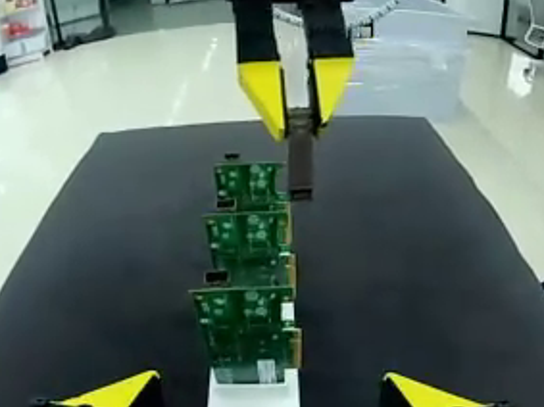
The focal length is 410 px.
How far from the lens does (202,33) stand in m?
4.837

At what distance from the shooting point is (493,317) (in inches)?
15.16

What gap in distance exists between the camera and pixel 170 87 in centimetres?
330.7

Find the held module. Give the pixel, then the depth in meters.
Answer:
(298, 164), 0.208 meters

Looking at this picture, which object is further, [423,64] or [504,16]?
[504,16]

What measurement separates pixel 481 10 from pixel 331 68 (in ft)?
19.349

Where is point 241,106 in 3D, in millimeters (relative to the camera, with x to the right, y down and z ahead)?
(-222, -699, 2853)

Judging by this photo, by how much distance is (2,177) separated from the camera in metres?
2.332

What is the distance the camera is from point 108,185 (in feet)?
2.095

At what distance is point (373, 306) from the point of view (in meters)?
0.415

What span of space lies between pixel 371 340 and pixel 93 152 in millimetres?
628

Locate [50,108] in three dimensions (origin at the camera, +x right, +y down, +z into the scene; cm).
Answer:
(-203.0, -90.1, 326.5)

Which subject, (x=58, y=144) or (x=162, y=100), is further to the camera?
(x=162, y=100)

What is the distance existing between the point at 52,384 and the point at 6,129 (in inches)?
139.41

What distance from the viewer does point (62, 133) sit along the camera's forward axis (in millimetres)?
2779

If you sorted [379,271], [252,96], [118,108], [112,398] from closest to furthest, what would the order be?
[112,398] → [252,96] → [379,271] → [118,108]

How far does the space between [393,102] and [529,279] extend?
2176 millimetres

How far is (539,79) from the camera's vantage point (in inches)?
145.59
